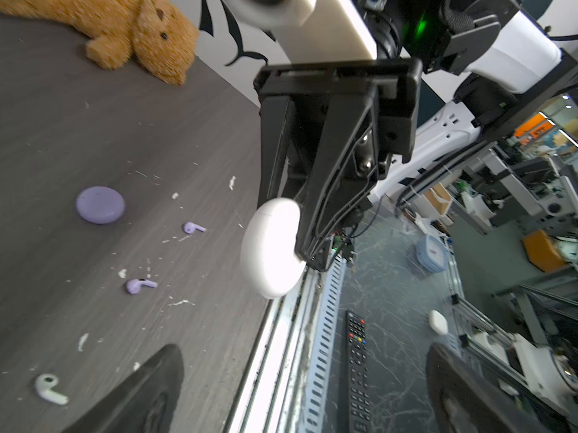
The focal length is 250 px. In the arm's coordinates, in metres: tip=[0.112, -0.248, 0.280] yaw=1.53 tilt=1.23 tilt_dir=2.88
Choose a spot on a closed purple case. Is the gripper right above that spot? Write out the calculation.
Closed purple case: pixel (100, 204)
Where the gripper would land: (167, 419)
Error right in the image ≈ -0.146 m
Error up in the image ≈ 0.198 m
Image right, in the arm's axes = (cos(yaw), sin(yaw)) = (cos(1.53), sin(1.53)) = (0.041, 0.999)
Image up, in the arm's axes = (-sin(yaw), cos(yaw)) = (-0.999, 0.041)
Move = error right × image right + error up × image up = -0.146 × (0.041, 0.999) + 0.198 × (-0.999, 0.041) = (-0.204, -0.138) m
New position = tip + move = (0.112, -0.248) + (-0.204, -0.138) = (-0.092, -0.386) m
Length of the move = √((-0.204)² + (-0.138)²) = 0.246 m
Lined up (within 0.02 m)? 0.246 ≥ 0.02, so no
